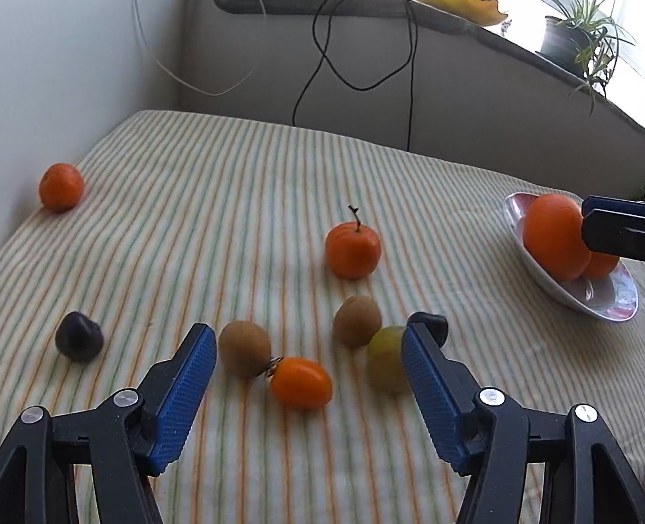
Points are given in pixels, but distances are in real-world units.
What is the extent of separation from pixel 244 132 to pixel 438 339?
282mm

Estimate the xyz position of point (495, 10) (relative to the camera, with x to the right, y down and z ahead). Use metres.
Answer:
(0.315, -0.437, 0.436)

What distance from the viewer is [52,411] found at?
113 mm

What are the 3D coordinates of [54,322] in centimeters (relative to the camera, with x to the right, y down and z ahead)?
(-14.6, 3.6, 14.6)

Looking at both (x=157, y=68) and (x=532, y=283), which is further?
(x=157, y=68)

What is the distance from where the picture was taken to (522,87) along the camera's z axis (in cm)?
51.7

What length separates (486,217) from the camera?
32.5cm

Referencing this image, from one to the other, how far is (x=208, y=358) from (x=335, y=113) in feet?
1.745

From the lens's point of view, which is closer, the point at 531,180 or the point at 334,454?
the point at 334,454

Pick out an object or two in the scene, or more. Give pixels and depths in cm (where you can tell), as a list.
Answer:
- striped cloth (215, 203): 25.1 cm
- potted plant (574, 34)
- yellow dish (456, 0): 44.4 cm

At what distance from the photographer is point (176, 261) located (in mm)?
199

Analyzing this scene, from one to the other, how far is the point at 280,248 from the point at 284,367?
100 mm

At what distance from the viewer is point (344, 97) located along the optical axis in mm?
536

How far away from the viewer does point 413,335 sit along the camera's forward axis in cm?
11.0

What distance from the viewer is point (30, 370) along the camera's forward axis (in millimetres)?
121

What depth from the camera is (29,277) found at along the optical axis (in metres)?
0.157

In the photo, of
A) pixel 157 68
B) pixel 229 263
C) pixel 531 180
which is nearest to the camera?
pixel 229 263

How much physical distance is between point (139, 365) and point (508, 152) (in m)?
0.718
